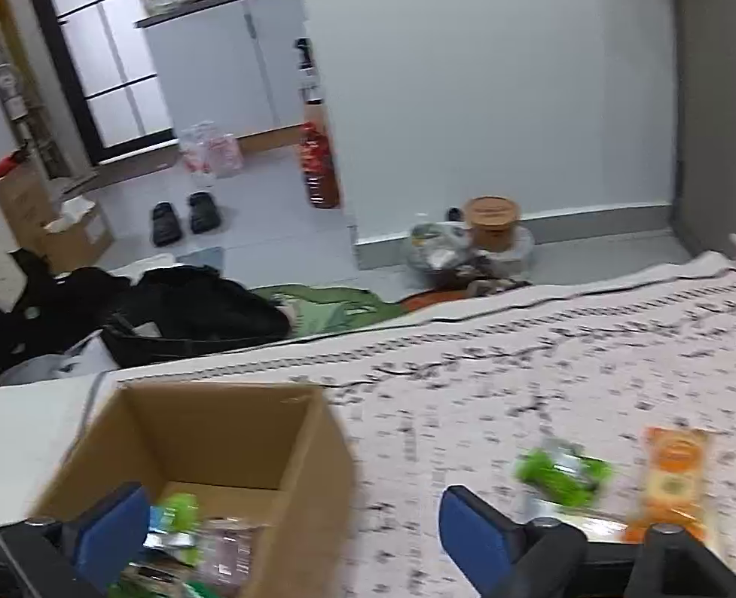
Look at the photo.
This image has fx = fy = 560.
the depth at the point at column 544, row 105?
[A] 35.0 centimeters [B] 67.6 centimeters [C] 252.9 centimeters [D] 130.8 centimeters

[D]

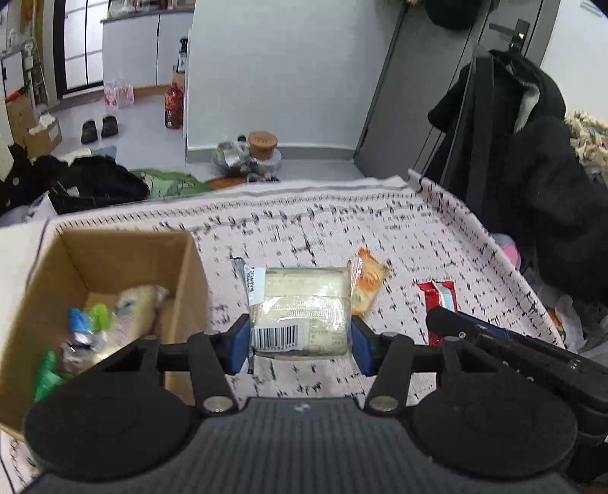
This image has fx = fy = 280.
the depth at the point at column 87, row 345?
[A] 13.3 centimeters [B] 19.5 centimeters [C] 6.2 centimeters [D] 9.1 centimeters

[B]

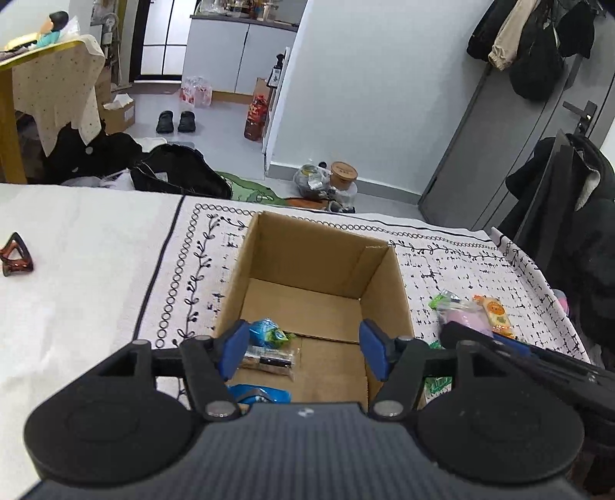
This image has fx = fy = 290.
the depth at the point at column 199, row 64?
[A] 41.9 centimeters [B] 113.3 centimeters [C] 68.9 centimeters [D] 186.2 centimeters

[D]

